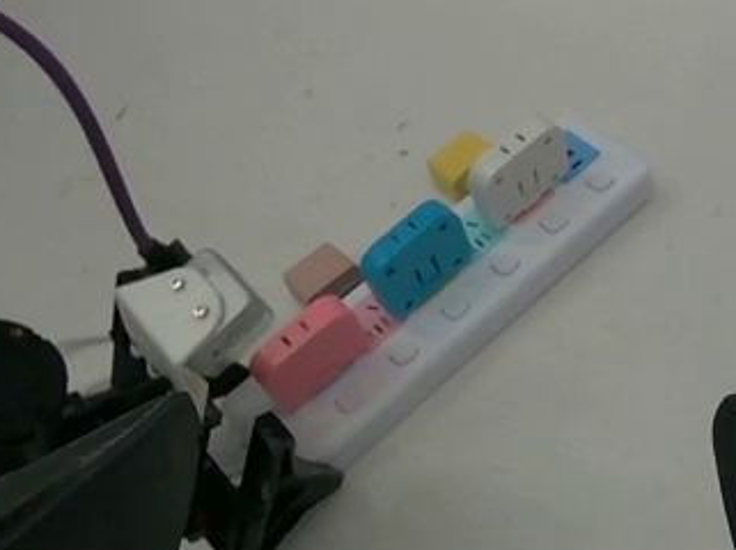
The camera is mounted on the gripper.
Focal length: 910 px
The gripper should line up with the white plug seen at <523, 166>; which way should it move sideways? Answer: right
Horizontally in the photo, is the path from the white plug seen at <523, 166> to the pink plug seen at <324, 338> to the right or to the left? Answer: left
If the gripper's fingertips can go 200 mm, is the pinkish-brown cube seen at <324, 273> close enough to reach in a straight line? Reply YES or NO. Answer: NO
